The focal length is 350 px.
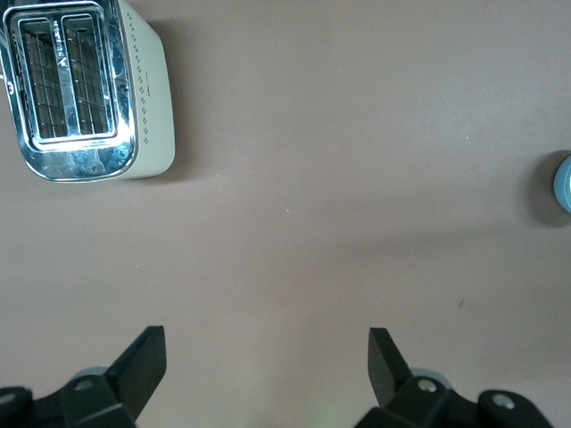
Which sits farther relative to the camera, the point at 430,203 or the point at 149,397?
the point at 430,203

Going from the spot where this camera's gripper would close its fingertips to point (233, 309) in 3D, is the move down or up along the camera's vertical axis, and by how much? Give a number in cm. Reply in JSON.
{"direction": "down", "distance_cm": 11.1}

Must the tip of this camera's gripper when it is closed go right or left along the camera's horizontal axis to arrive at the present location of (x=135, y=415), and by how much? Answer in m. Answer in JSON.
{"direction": "left", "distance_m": 0.047}

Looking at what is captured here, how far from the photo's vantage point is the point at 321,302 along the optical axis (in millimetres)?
649

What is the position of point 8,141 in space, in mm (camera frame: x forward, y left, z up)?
(602, 491, 134)

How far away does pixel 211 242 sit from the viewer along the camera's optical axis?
24.85 inches

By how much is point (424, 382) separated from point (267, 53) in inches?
23.13

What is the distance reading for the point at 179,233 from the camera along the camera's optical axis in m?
0.63

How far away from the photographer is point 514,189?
62.0 centimetres

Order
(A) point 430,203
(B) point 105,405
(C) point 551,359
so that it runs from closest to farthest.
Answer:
1. (B) point 105,405
2. (A) point 430,203
3. (C) point 551,359

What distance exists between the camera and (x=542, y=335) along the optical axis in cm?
66.1

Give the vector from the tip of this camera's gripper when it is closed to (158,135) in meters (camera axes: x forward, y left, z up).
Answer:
(0.339, 0.179, 0.182)

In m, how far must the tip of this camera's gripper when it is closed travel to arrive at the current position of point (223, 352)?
0.55

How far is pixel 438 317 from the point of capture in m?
0.66

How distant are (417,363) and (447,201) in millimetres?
319

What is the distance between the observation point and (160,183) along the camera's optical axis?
24.22 inches

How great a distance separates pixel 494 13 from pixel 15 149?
85.9 cm

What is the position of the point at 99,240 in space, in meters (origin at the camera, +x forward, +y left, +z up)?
(0.629, 0.345, -0.041)

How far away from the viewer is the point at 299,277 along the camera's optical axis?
64.1 cm

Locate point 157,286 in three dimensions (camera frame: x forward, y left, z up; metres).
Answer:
(0.642, 0.244, -0.128)

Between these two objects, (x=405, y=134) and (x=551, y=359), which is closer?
(x=405, y=134)

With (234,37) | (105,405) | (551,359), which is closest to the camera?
(105,405)

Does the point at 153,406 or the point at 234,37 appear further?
the point at 153,406

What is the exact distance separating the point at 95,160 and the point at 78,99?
81 millimetres

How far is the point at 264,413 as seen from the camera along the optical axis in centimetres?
68.1

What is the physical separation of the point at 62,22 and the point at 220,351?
570mm

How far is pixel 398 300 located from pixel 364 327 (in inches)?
3.27
